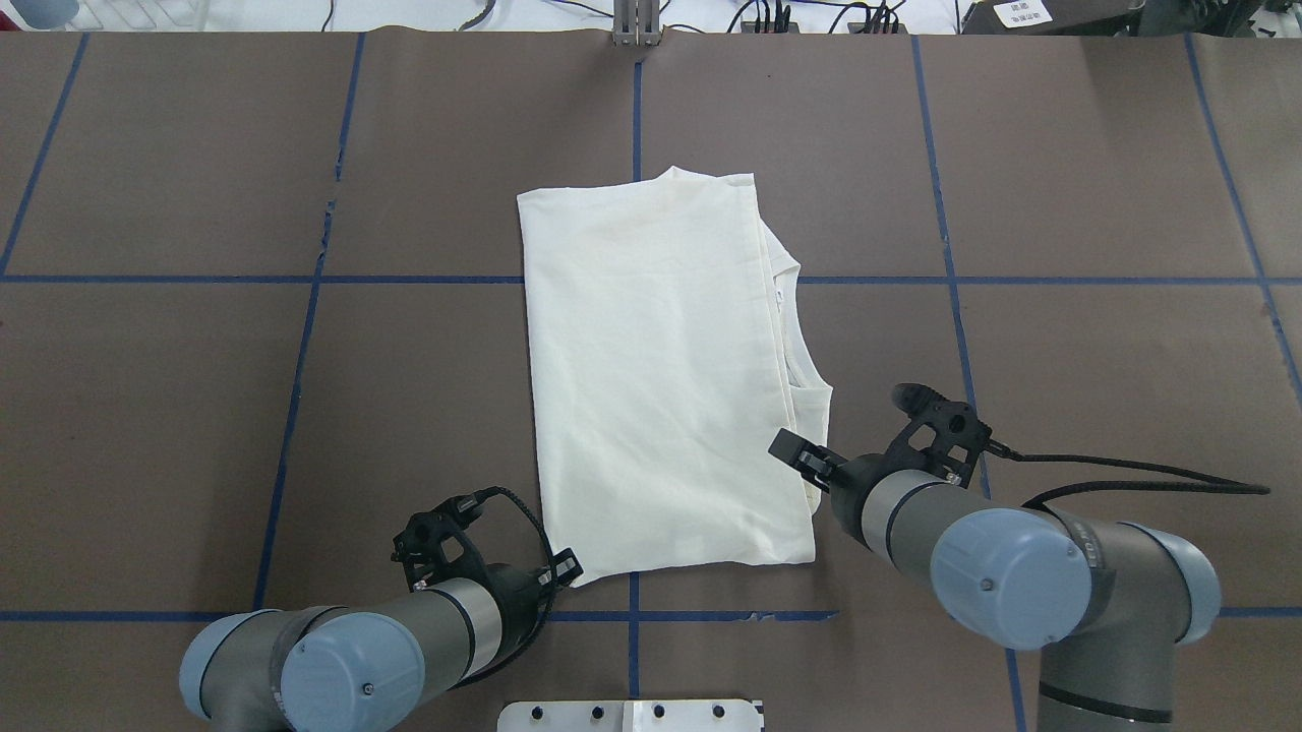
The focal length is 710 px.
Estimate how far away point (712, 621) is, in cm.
75.8
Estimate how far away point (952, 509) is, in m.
0.46
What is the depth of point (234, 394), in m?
0.83
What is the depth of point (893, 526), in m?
0.50
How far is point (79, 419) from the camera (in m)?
0.82
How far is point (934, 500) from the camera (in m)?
0.48
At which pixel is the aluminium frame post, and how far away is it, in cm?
(636, 22), 99.1 cm
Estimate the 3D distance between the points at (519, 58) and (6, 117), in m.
0.70
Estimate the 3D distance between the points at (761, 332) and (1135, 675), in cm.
51.2
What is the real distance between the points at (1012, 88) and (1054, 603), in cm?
85.9
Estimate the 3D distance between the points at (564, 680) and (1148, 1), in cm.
134.1
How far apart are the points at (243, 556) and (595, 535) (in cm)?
38.4
